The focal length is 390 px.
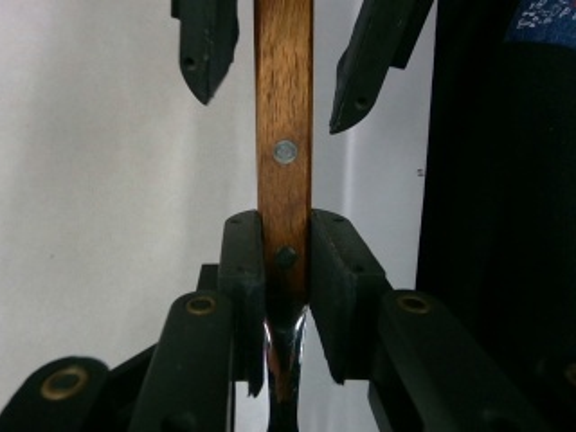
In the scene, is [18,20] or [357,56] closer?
[357,56]

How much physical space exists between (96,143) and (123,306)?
2.64 inches

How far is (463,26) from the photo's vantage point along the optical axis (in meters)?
0.188

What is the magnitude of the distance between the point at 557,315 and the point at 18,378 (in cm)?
21.0

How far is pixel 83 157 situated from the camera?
152 mm

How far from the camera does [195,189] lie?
0.152m

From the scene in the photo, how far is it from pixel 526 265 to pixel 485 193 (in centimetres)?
3.2

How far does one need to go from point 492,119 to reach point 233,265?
0.149 meters

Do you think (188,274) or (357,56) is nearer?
(357,56)

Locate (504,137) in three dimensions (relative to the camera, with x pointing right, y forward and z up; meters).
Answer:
(0.090, 0.172, 0.033)

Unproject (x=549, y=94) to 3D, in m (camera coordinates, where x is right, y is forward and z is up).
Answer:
(0.108, 0.172, 0.050)

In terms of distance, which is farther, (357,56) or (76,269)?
(76,269)

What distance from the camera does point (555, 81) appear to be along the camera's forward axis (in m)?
0.172

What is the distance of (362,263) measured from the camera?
0.073 metres

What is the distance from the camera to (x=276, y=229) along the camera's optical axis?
87 mm

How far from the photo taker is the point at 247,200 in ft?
0.499

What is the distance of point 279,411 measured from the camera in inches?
3.53
